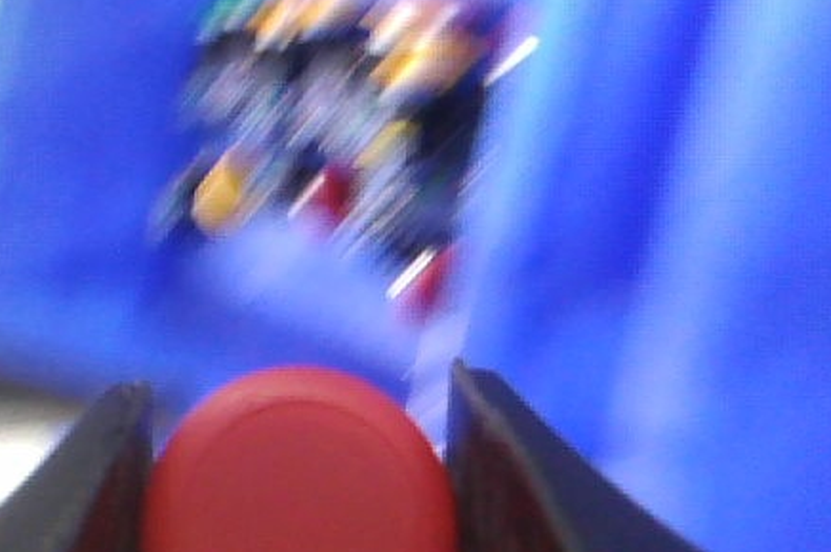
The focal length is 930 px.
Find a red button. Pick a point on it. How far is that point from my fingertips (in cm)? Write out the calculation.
Where the fingertips would meet: at (301, 446), depth ≈ 11.7 cm
Red button: at (302, 516), depth ≈ 9.8 cm
Ahead = object depth - fingertip depth = 9.8 - 11.7 = -1.9 cm
Right of the fingertips ≈ 0.0 cm
Down from the fingertips ≈ 0.2 cm
Total distance = √(ahead² + right² + down²) = √((-1.9)² + 0.0² + 0.2²) = 1.9 cm
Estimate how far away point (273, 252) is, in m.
0.467
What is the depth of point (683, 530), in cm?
15.5
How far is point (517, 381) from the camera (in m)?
0.180
